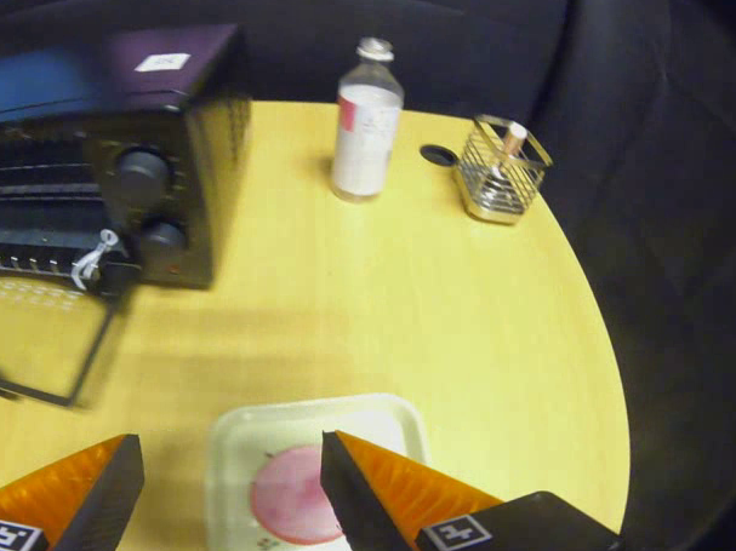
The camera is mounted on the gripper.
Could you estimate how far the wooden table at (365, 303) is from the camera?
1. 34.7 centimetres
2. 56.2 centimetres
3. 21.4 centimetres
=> 1
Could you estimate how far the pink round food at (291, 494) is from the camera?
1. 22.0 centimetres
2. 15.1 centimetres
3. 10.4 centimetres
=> 1
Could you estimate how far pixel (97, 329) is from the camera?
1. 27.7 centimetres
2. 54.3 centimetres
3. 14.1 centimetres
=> 1
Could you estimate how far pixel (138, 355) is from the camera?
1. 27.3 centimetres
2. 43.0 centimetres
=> 1
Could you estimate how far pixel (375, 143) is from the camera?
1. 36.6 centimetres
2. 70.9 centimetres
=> 1
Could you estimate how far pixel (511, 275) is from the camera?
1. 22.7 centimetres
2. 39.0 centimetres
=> 2
